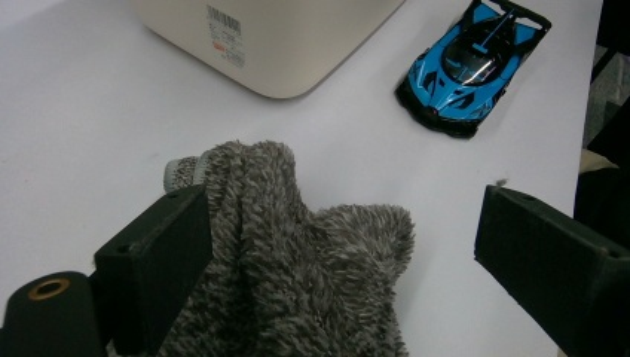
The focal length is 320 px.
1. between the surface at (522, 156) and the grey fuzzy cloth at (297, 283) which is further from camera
The surface at (522, 156)
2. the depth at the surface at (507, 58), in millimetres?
Approximately 250 millimetres
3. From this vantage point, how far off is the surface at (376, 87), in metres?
Approximately 0.257 metres
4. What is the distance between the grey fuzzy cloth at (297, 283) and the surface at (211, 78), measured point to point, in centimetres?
Approximately 19.4 centimetres
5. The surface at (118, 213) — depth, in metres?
Approximately 0.184 metres
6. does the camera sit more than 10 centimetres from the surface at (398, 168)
Yes
